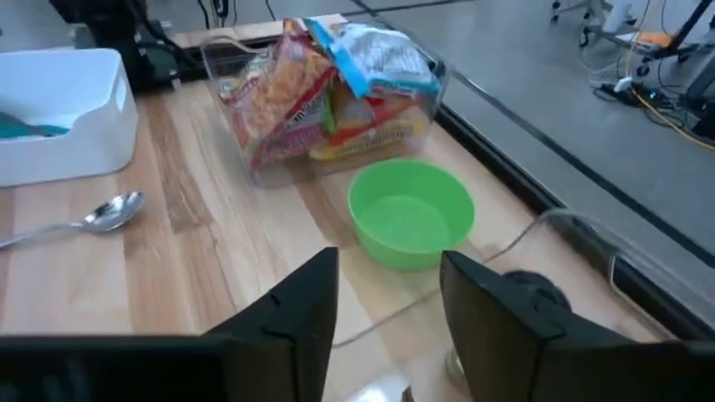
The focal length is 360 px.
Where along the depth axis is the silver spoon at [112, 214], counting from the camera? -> 13.5 inches.
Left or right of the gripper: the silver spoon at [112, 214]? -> Left.
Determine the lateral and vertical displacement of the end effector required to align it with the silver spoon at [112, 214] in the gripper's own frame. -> 9.6 inches to the left / 3.0 inches down.
